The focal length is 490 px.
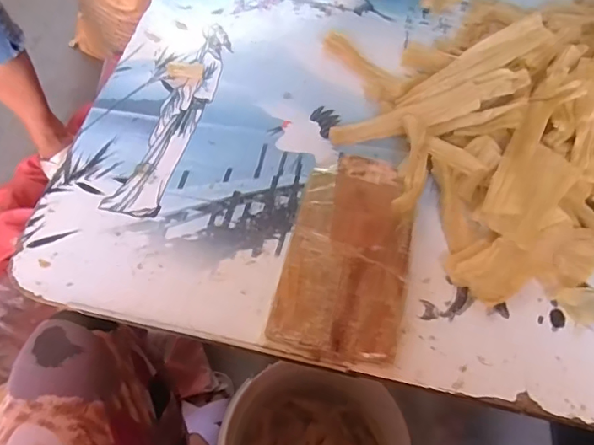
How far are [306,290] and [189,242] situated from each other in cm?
10.3

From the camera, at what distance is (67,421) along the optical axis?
0.362 meters

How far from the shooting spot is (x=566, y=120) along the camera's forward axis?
0.389 meters

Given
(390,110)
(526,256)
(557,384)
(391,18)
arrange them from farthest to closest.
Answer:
(391,18) → (390,110) → (526,256) → (557,384)

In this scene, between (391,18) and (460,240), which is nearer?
(460,240)

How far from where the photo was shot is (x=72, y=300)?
359 millimetres

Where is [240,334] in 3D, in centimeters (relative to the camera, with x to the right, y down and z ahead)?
(-3.9, 7.8, 34.6)

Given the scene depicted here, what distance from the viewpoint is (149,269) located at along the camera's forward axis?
1.219 feet

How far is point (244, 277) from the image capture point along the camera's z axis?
369 millimetres

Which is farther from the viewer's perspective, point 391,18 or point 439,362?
point 391,18

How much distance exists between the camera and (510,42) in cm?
41.8

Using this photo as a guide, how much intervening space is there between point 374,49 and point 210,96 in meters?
0.166

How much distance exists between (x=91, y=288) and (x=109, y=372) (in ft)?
0.247

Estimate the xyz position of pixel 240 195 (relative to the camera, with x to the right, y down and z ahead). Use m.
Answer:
(-0.046, -0.022, 0.404)

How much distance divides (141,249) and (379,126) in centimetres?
22.1

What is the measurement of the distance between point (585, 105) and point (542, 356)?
19.5cm

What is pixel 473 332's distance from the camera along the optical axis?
34.9 cm

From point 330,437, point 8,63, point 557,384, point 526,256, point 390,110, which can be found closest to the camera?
point 557,384

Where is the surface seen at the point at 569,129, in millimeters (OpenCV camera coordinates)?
(211, -72, 388)

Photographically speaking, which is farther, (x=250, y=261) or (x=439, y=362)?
(x=250, y=261)

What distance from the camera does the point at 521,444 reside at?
728mm

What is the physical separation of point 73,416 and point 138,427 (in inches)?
2.12

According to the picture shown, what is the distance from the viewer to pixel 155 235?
0.385m
